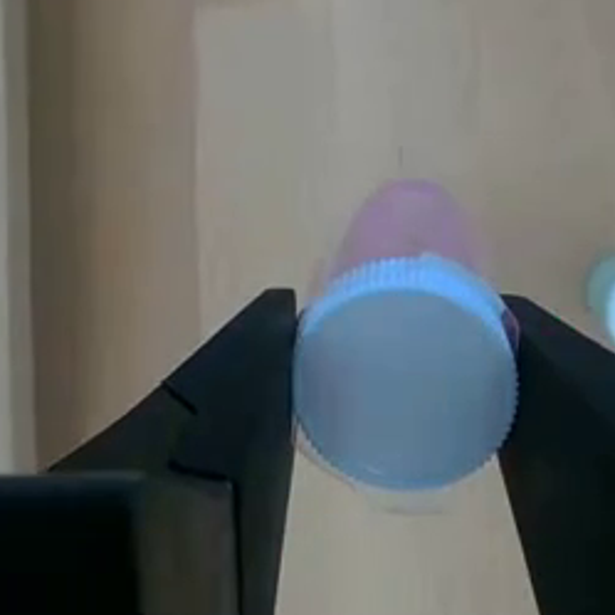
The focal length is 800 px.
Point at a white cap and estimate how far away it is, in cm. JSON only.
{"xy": [403, 344], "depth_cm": 8.9}
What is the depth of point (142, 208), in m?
0.271
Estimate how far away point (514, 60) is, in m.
0.251
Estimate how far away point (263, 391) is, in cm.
7.6
